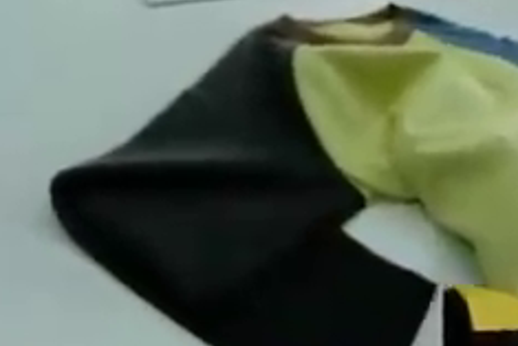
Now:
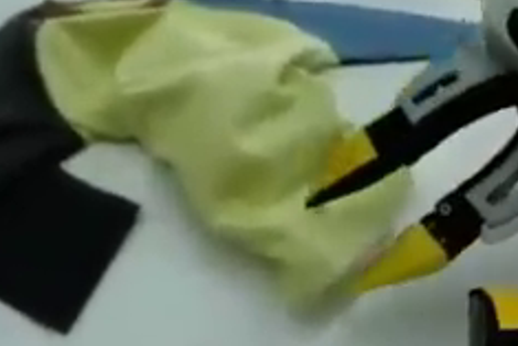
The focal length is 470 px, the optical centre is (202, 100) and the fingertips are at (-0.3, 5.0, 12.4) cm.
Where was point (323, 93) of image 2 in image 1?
out of view
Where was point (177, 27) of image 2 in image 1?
[452, 73]
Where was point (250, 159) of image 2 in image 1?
out of view
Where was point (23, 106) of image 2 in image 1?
[285, 150]
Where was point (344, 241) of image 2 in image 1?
out of view
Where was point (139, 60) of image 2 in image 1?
[426, 111]
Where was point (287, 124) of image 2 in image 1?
out of view
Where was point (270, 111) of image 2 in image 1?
out of view
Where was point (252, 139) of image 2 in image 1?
out of view
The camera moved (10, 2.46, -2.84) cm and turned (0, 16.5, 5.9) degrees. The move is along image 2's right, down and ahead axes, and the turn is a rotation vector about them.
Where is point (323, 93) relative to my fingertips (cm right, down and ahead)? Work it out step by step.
Match in image 1: out of view, so can't triangulate
Estimated depth ≈ 28.9 cm
Right of the camera ≈ 7.6 cm
Down from the camera ≈ -0.4 cm
Offset = (right, down, depth) − fingertips = (7.6, -0.4, 28.9) − (-0.3, 5.0, 12.4) = (7.9, -5.4, 16.5) cm
Would the fingertips close on that exact spot? no
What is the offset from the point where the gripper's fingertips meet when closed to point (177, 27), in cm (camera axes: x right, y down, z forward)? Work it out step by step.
Match in image 1: (452, 73)
Lens distortion: too large to triangulate
Estimated depth ≈ 34.2 cm
Right of the camera = (x − centre x) × depth / focal length = (177 − 202) × 34.2 / 470 = -1.8 cm
Down from the camera = (y − centre y) × depth / focal length = (27 − 100) × 34.2 / 470 = -5.3 cm
Offset = (right, down, depth) − fingertips = (-1.8, -5.3, 34.2) − (-0.3, 5.0, 12.4) = (-1.5, -10.3, 21.8) cm
Would the fingertips close on that exact spot? no
